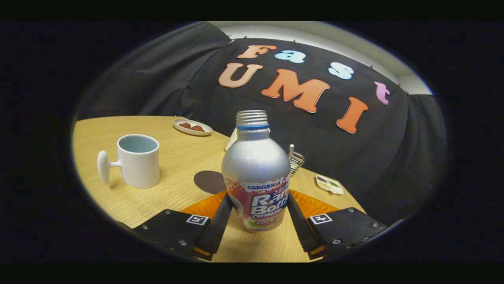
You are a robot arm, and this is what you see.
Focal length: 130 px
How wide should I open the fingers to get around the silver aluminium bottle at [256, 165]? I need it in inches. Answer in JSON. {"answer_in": 2.3}
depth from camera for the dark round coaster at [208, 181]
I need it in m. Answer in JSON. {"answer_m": 0.278}
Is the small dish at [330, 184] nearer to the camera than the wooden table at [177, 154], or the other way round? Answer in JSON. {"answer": "wooden table"}
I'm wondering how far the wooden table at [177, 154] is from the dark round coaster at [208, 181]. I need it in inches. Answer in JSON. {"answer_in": 5.7}
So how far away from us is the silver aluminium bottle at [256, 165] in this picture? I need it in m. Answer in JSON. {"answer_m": 0.094}
